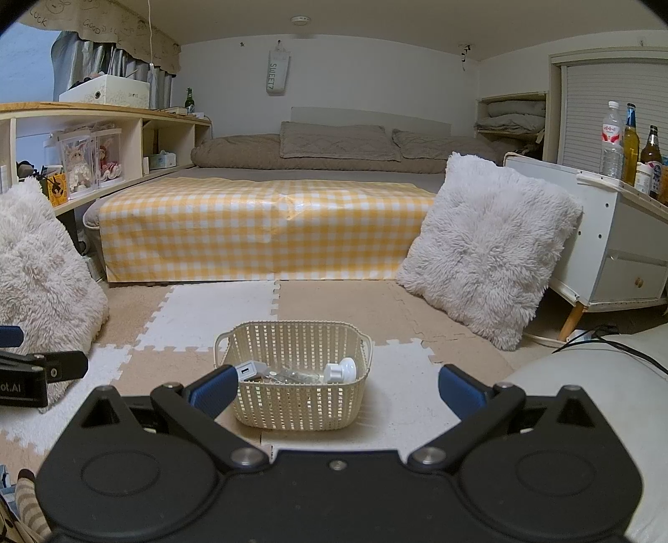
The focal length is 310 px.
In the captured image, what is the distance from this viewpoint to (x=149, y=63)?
118.2cm

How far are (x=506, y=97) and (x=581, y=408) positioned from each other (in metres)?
2.263

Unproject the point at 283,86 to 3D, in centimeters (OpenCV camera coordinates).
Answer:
(-37.9, -134.4, 170.9)

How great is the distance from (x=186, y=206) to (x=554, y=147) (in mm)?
1796

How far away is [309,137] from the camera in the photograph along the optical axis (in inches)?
68.28

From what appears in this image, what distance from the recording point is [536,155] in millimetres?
1633

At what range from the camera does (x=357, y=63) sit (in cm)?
172.7

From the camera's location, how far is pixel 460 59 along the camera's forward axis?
1.732 metres

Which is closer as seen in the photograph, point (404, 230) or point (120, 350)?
point (120, 350)

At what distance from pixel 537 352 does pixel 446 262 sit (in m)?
0.280

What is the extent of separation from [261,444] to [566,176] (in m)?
0.751

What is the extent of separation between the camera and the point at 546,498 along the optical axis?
0.119 ft

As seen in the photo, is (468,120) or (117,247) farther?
(468,120)

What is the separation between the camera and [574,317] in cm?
54.7

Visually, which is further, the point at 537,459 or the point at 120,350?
the point at 120,350

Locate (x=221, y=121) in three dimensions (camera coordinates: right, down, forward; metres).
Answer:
(-0.816, -1.150, 1.785)

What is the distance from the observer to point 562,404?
0.068 m

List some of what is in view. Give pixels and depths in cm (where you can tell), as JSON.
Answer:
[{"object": "white cabinet", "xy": [626, 259]}, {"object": "bottles", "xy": [631, 142]}, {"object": "white block", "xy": [249, 371], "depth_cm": 41.6}, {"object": "cream basket", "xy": [301, 412], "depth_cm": 35.2}]
